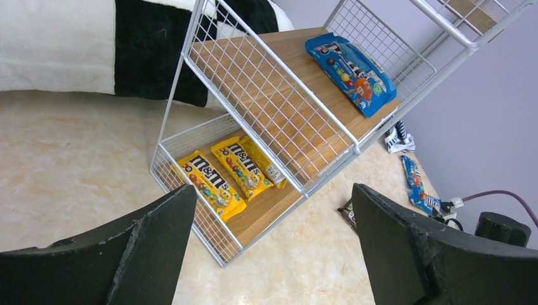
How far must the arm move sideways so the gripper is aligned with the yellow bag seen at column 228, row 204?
Left by 2.9 inches.
